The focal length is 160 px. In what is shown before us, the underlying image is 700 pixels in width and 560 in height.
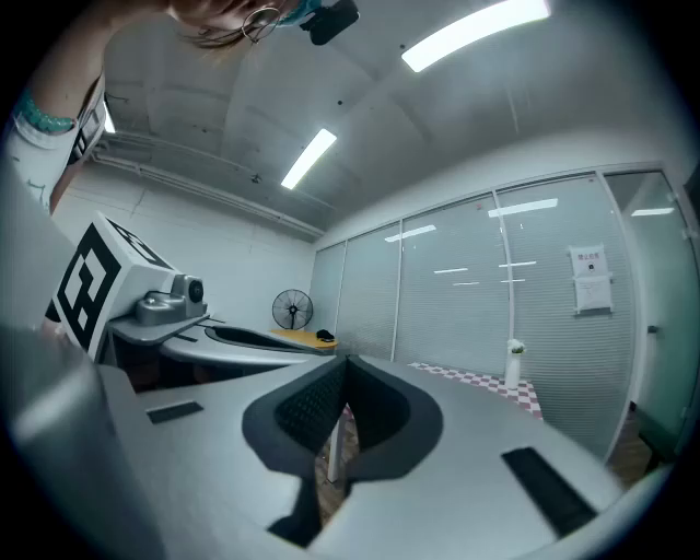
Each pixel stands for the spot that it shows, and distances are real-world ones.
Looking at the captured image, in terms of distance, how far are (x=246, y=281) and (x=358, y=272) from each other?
6.741 ft

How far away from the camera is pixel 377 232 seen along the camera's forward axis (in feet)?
7.360

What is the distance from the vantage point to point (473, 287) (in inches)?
48.14

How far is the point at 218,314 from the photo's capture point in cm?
236.3

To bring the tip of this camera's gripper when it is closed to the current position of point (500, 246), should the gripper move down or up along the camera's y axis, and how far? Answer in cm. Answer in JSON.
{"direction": "up", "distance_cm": 29.8}

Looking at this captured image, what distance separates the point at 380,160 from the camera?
7.849 ft

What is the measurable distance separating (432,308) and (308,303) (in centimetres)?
233.6

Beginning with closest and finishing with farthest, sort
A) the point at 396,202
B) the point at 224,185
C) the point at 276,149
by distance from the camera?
the point at 396,202
the point at 276,149
the point at 224,185

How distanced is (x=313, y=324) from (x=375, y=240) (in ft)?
6.210

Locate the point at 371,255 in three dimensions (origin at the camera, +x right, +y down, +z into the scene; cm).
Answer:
(27.6, -28.2, 224.1)

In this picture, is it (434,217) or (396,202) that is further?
(396,202)

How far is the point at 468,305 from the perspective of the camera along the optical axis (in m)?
1.220

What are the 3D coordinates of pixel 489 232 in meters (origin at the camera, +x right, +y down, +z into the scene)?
(1.219, -0.384, 1.179)

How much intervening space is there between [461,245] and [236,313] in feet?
11.220

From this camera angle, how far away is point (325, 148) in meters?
1.535

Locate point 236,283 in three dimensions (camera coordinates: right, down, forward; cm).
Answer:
(-206.4, 14.4, 262.5)

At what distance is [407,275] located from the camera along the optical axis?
1.756 meters

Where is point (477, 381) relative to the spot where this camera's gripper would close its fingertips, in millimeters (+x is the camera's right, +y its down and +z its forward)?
(891, 687, 763)

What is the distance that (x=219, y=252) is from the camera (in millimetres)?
2498

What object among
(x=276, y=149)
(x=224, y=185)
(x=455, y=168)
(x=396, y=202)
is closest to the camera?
(x=455, y=168)

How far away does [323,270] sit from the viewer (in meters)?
3.111

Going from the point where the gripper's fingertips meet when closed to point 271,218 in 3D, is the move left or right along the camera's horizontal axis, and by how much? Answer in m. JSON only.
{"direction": "left", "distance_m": 1.420}

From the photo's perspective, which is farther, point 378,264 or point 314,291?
point 314,291

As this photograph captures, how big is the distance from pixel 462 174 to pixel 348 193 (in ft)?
6.938

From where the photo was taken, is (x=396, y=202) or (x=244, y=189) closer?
(x=396, y=202)

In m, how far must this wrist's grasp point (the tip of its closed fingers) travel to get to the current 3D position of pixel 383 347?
1.854

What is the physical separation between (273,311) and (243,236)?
5.063 feet
